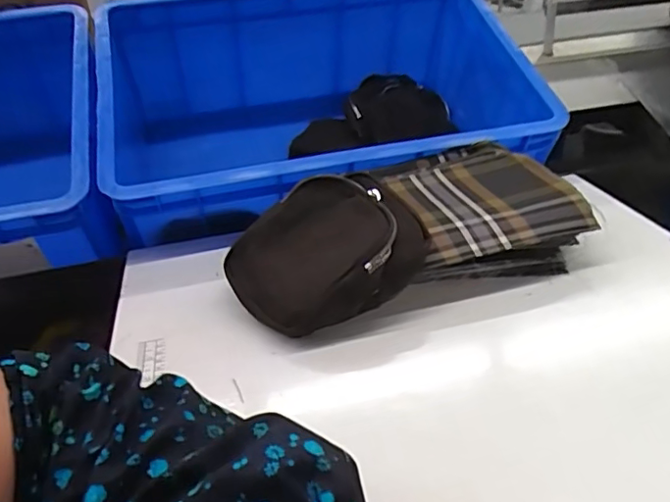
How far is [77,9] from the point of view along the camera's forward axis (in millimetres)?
699

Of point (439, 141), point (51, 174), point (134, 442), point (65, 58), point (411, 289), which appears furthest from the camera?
point (51, 174)

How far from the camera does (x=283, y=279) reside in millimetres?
466

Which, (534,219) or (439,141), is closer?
(534,219)

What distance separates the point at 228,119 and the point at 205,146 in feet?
0.310

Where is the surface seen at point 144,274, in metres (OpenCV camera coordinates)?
(-0.192, 0.023, 0.566)

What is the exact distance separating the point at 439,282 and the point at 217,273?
0.216 metres

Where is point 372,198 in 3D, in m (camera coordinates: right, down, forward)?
(0.033, -0.046, 0.495)

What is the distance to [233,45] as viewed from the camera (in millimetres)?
839

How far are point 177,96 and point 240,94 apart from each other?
3.96 inches

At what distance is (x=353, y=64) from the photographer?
0.923m

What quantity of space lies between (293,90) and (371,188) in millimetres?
484

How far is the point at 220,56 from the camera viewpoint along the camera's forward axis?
0.864 m

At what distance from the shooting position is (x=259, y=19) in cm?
79.1

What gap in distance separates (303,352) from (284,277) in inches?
2.50

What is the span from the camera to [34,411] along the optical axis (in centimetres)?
28.5

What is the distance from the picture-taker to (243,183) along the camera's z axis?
59.3 cm

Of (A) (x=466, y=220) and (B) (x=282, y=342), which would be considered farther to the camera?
(A) (x=466, y=220)

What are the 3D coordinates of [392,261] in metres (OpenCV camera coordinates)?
(0.047, 0.008, 0.455)

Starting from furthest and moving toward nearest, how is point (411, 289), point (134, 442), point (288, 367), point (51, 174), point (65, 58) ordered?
point (51, 174), point (65, 58), point (411, 289), point (288, 367), point (134, 442)

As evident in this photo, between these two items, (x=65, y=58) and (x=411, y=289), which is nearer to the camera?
(x=411, y=289)

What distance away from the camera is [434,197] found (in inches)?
22.10

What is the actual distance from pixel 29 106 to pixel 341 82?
48.2 centimetres
